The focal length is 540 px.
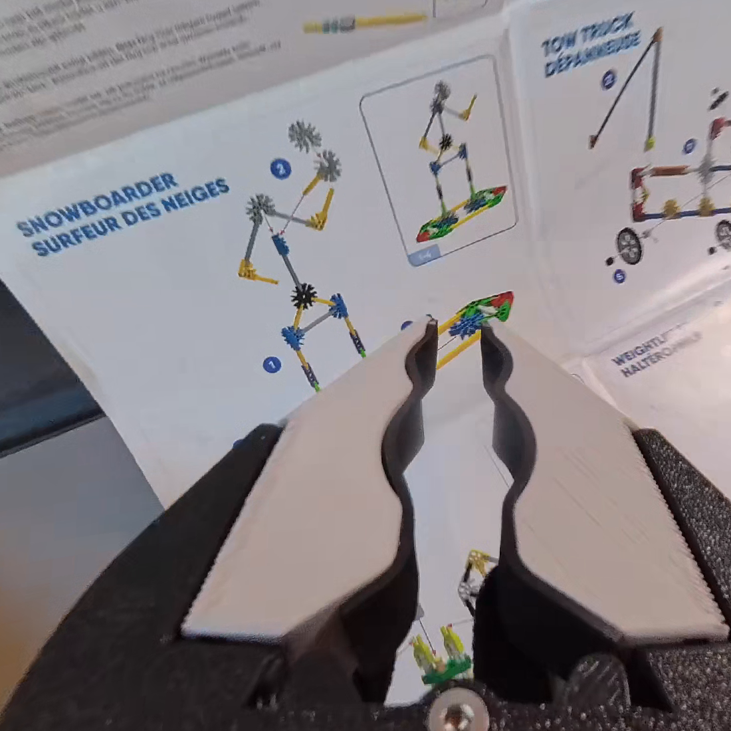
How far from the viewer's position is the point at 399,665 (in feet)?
0.64

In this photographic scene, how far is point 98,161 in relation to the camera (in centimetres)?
18.7

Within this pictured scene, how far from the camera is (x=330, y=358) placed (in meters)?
0.23

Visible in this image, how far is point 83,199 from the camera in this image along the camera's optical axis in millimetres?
192

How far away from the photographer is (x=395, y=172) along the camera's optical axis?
20.5 cm

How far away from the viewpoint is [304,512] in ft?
0.27

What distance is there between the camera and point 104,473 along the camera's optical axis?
26.0 cm

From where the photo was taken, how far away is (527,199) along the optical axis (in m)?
0.22

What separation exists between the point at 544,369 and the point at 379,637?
0.205ft

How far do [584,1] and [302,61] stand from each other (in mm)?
100

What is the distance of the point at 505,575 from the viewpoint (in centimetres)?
7.3

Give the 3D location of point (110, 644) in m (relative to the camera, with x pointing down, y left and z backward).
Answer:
(0.033, 0.028, -0.068)

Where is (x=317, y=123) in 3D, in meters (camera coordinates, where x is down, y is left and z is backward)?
(-0.081, 0.013, -0.190)

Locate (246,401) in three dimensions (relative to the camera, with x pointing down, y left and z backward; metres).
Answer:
(0.015, 0.045, -0.230)
